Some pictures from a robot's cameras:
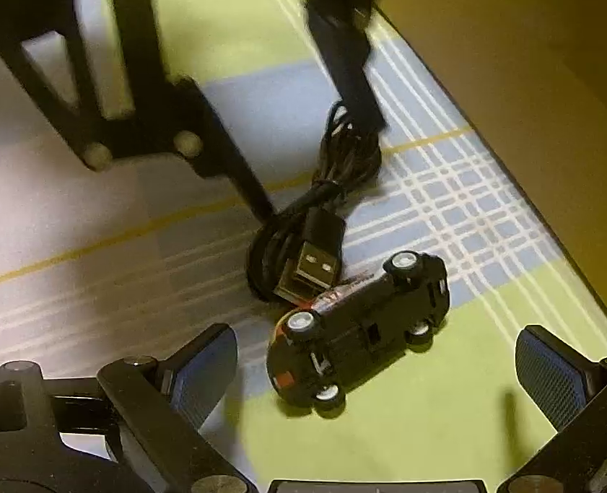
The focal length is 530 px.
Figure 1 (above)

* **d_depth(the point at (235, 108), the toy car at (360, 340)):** 7 cm
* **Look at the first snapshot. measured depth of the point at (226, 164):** 17 cm
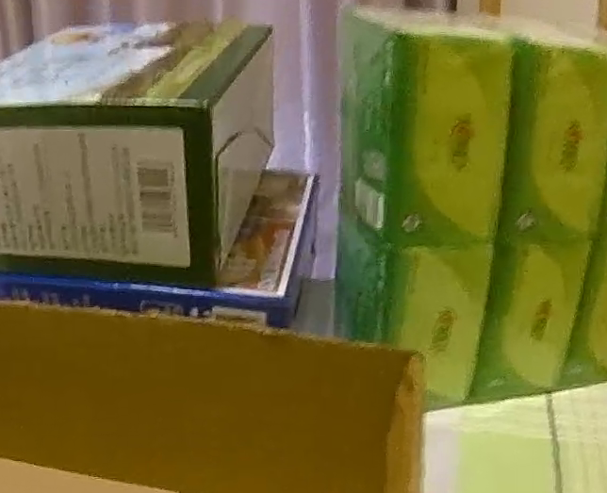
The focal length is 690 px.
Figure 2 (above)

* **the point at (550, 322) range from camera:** 49 cm
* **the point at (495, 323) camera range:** 48 cm
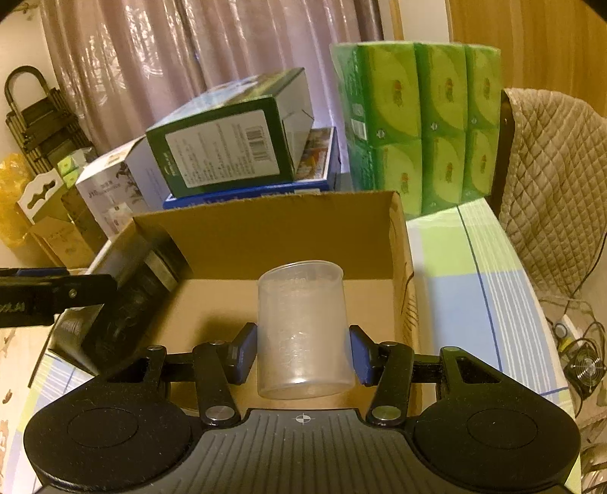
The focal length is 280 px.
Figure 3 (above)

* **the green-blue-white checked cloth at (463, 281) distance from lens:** 32 cm
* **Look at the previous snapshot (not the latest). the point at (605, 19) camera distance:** 52 cm
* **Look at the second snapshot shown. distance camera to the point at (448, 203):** 43 cm
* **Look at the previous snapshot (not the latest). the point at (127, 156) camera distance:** 41 cm
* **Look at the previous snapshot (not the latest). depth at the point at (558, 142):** 43 cm
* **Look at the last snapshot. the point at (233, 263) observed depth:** 37 cm
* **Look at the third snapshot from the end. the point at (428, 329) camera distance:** 17 cm
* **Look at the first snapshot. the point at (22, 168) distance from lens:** 21 cm
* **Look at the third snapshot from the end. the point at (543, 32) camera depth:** 16 cm
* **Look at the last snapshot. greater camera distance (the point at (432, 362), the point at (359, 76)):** the point at (359, 76)
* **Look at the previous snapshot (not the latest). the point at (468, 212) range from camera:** 44 cm
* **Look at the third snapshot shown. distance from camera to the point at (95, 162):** 43 cm
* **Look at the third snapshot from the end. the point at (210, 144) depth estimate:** 16 cm
